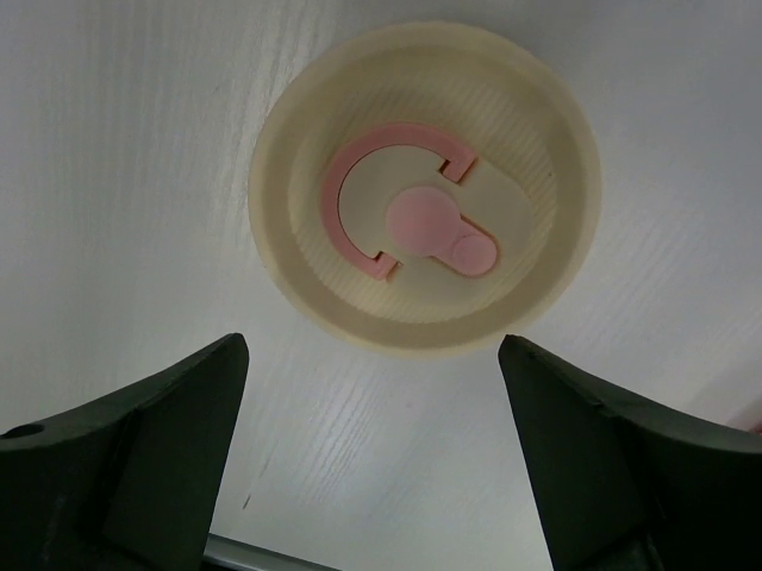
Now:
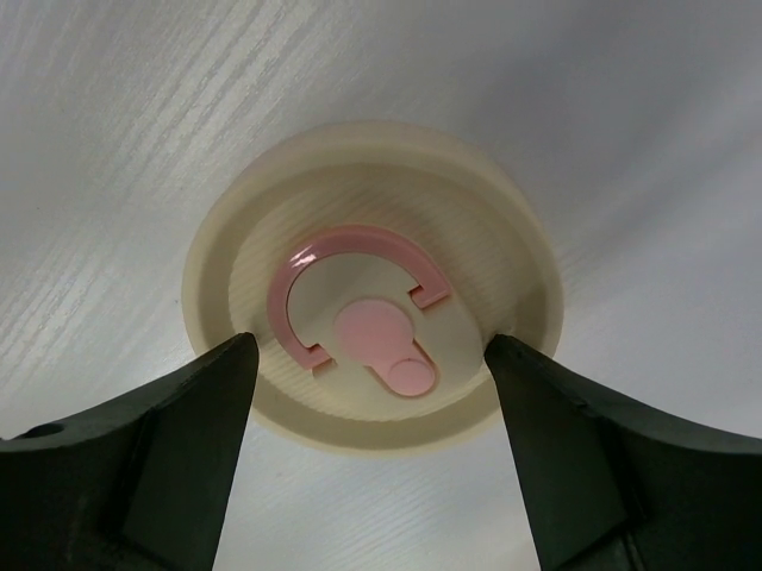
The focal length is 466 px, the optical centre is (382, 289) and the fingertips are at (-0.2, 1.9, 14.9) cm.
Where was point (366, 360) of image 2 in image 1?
[426, 251]
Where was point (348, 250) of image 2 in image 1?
[372, 150]
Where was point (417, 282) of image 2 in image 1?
[442, 157]
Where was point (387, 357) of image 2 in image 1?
[444, 241]
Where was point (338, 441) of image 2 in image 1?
[439, 344]
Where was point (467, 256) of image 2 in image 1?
[481, 118]
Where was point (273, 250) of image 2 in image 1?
[314, 180]
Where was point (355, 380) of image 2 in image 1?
[425, 274]
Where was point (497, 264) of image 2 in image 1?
[511, 114]
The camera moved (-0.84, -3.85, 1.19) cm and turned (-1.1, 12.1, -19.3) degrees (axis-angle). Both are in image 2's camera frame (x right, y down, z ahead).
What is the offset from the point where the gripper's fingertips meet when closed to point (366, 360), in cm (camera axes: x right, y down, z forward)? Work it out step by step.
Same point in image 1: (426, 251)
Lens distortion: small
Corrected for the turn = (426, 251) rotated by (1.1, -12.1, 19.3) degrees = (341, 242)
Disparity in y = 242 - 360 = -118 px
Pixels from centre = 242 - 289 = -47 px
Depth = (focal length × move down - pixels from centre × move ahead) / disparity = (466 × (-3.85) - (-47) × 1.19) / (-118) = (-1794.1 - (-55.93)) / (-118) = -1738.17 / (-118) = 14.7 cm
Right of the camera = (x - centre x) × depth / focal length = (366 - 382) × 14.7 / 466 = -0.5 cm
Down from the camera = (y - centre y) × depth / focal length = (360 - 289) × 14.7 / 466 = 2.2 cm
Offset = (right, down, depth) - fingertips = (-0.5, 2.2, 14.7) - (-0.2, 1.9, 14.9) = (-0.3, 0.3, -0.2) cm
Would the fingertips close on that exact spot? yes
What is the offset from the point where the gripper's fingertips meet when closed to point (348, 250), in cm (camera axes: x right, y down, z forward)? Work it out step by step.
Same point in image 1: (372, 150)
Lens distortion: small
Corrected for the turn = (372, 150) rotated by (1.1, -12.1, 19.3) degrees = (323, 126)
Disparity in y = 126 - 250 = -124 px
Pixels from centre = 126 - 289 = -163 px
Depth = (focal length × move down - pixels from centre × move ahead) / disparity = (466 × (-3.85) - (-163) × 1.19) / (-124) = (-1794.1 - (-193.97)) / (-124) = -1600.13 / (-124) = 12.9 cm
Right of the camera = (x - centre x) × depth / focal length = (348 - 382) × 12.9 / 466 = -0.9 cm
Down from the camera = (y - centre y) × depth / focal length = (250 - 289) × 12.9 / 466 = -1.1 cm
Offset = (right, down, depth) - fingertips = (-0.9, -1.1, 12.9) - (-0.2, 1.9, 14.9) = (-0.7, -3.0, -2.0) cm
Would the fingertips close on that exact spot? no
